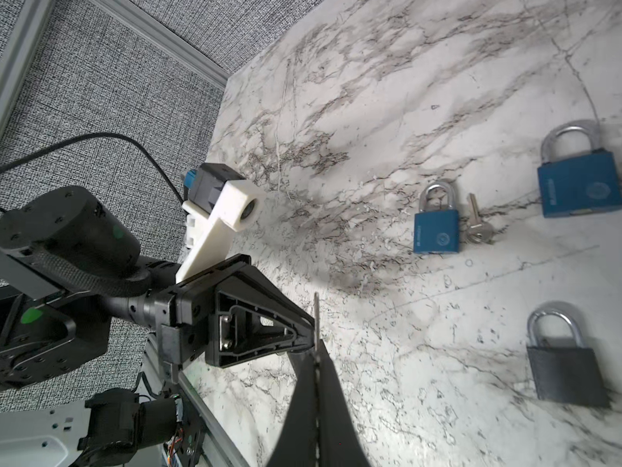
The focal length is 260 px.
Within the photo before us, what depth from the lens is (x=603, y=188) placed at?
0.495ft

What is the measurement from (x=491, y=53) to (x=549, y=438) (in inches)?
11.20

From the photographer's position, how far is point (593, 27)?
0.18m

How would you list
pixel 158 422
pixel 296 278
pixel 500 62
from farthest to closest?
pixel 158 422, pixel 296 278, pixel 500 62

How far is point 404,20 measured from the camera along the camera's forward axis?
0.32 meters

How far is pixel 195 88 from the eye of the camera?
0.79 meters

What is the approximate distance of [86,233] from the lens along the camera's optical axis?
0.618 feet

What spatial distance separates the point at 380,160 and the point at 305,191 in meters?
0.13

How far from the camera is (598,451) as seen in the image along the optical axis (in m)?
0.14

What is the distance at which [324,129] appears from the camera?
0.39m

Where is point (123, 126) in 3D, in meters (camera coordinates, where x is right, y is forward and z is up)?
(-0.485, 0.687, 0.260)

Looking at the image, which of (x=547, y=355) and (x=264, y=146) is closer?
(x=547, y=355)

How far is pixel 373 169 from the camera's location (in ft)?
0.99

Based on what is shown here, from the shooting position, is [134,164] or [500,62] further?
[134,164]

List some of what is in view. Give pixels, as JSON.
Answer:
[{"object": "key", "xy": [316, 311]}]

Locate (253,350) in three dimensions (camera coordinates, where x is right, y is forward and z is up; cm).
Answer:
(-4.5, 20.8, -8.5)

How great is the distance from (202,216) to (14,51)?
71.3 centimetres

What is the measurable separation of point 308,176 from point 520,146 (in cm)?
25.8
